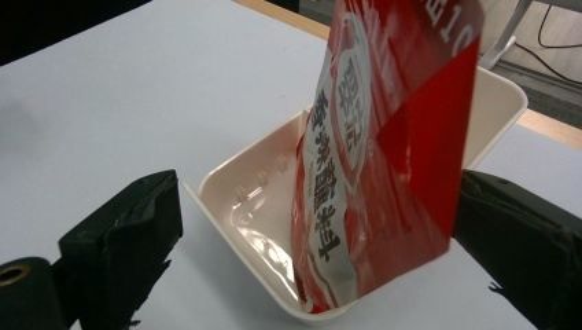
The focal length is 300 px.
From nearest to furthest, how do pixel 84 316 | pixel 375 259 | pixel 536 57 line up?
pixel 84 316, pixel 375 259, pixel 536 57

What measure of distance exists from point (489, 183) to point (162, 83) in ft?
1.305

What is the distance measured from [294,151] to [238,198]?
7.1 centimetres

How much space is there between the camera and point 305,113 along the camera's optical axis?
0.262 meters

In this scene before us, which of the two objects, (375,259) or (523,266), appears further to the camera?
(375,259)

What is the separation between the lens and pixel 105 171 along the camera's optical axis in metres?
0.310

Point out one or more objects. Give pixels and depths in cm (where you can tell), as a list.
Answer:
- white tray [261, 206]: 27.3 cm
- red bag [385, 158]

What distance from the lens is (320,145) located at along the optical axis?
192 millimetres

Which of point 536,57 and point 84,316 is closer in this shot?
point 84,316

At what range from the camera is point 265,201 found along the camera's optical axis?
0.276 metres

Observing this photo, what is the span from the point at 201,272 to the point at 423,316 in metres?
0.176

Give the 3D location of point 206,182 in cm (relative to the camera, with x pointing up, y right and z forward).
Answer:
(-1.4, -6.6, 23.4)

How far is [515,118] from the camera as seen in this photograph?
0.677 feet

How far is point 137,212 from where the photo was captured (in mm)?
70

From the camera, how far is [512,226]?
6.8 cm

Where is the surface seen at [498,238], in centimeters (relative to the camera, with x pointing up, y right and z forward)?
(-1.8, 5.0, 7.2)

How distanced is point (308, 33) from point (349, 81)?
13.63 inches

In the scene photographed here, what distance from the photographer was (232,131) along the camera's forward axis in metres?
0.336
